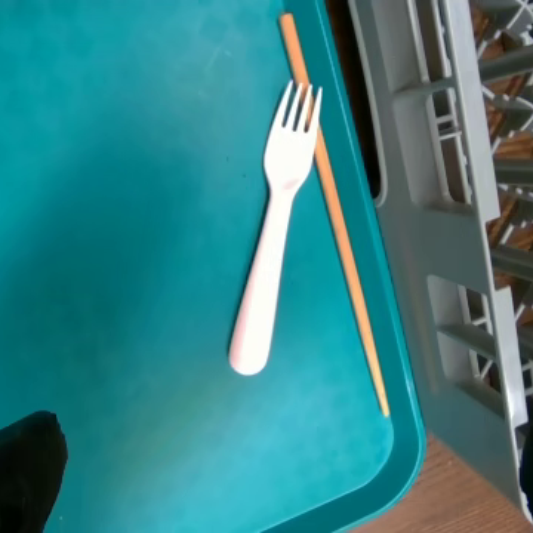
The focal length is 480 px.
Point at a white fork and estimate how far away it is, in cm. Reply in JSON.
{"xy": [290, 141], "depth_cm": 25.3}
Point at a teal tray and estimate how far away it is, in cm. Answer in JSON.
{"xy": [45, 126], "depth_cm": 22.9}
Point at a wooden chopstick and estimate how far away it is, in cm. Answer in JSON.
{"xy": [287, 27], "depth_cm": 24.2}
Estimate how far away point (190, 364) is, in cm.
27.2
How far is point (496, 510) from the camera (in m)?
0.352
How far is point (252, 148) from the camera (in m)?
0.255
